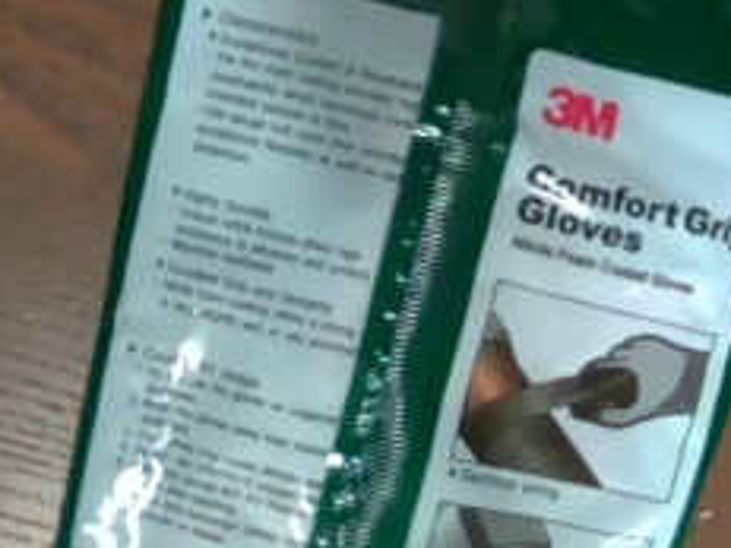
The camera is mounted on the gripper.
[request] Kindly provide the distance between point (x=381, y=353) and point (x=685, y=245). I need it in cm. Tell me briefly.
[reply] The estimated distance from point (x=685, y=245) to point (x=381, y=353) is 6.7 cm.
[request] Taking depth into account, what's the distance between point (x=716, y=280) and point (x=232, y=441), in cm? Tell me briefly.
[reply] The vector from point (x=716, y=280) to point (x=232, y=441) has a length of 10.8 cm.
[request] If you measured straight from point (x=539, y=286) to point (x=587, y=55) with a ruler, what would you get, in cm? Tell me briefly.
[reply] Straight-line distance, point (x=539, y=286) to point (x=587, y=55): 4.8 cm.
